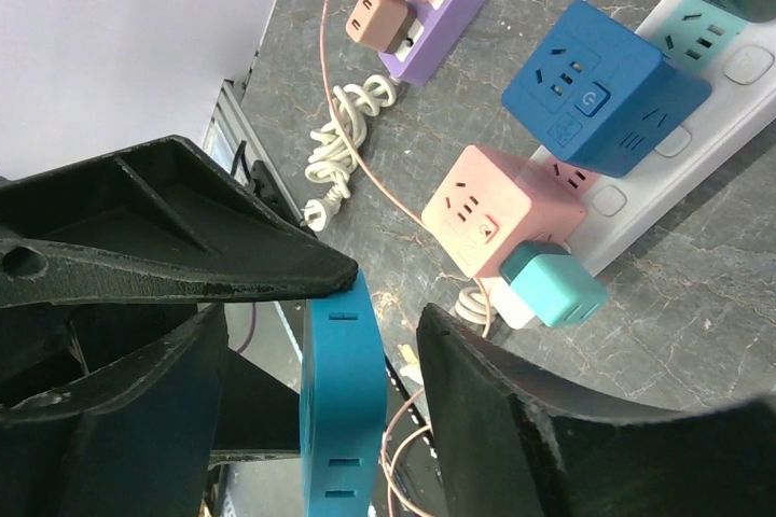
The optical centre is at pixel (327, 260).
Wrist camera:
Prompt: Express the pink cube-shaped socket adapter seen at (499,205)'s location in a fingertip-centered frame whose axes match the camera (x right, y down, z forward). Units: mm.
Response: (97, -47, 108)

